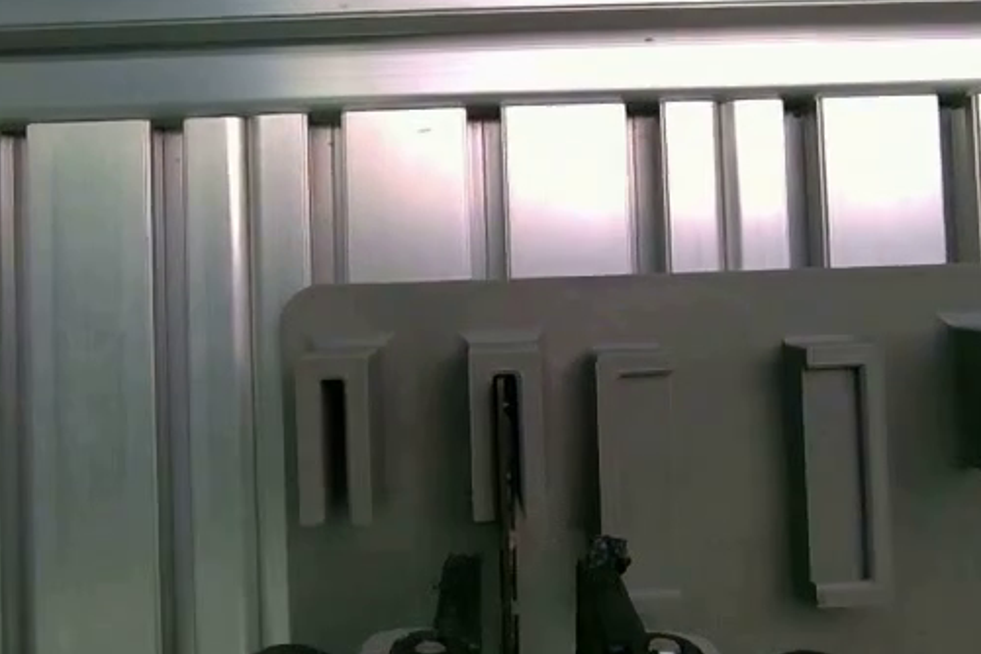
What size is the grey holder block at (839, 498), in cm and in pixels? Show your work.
Real size ≈ 6.0 cm
Endpoints: (831, 337), (845, 605)
Apparent size = √((845 − 831)² + (605 − 337)²) = 268 px
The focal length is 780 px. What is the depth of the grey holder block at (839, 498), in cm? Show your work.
Distance = focal length × real size / apparent size = 780 × 6.0 / 268 = 17.5 cm
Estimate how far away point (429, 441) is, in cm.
18.3
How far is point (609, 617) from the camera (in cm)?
13.0
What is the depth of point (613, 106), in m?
0.194
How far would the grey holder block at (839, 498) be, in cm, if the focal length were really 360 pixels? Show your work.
Distance = focal length × real size / apparent size = 360 × 6.0 / 268 = 8.1 cm
